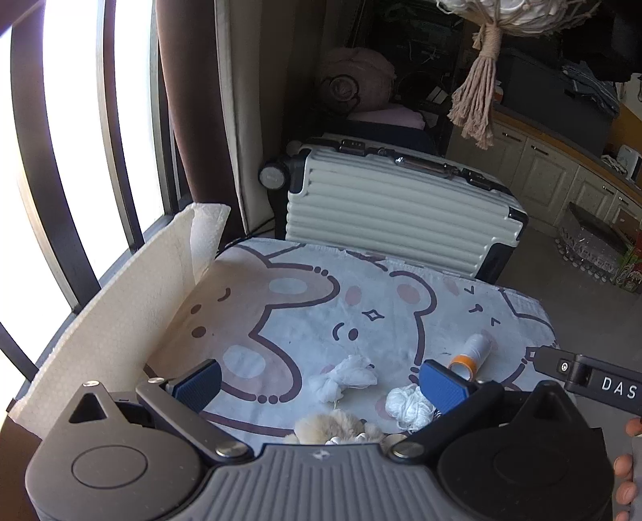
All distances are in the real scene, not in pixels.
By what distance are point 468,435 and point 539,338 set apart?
59.2 cm

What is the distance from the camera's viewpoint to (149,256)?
0.352m

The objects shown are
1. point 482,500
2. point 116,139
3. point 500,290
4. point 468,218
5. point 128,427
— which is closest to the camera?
point 482,500

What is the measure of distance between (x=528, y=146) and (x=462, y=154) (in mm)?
346

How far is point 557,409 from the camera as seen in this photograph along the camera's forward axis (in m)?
0.068

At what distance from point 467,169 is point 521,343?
39.2 cm

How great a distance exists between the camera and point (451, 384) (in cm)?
10.5

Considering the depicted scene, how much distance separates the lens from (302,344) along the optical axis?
432 mm

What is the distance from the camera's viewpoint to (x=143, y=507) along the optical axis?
0.122 ft

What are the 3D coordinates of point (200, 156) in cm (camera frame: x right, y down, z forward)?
(-20.7, -23.6, 45.3)

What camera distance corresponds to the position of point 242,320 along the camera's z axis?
0.456 meters

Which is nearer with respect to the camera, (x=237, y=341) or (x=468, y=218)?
(x=237, y=341)

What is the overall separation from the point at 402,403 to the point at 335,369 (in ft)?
0.315

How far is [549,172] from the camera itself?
3.426ft

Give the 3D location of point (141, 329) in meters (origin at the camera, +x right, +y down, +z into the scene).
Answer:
(-0.239, 0.050, 0.349)

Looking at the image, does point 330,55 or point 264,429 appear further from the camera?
point 330,55

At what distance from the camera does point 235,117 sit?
1.331ft

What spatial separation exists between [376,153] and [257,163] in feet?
0.776

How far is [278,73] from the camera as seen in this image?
554 mm

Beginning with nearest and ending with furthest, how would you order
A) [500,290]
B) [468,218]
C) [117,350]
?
[117,350], [468,218], [500,290]

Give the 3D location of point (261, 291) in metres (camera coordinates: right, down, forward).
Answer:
(-0.099, -0.002, 0.506)

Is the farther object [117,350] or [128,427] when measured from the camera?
[117,350]

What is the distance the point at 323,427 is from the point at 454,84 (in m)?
1.364
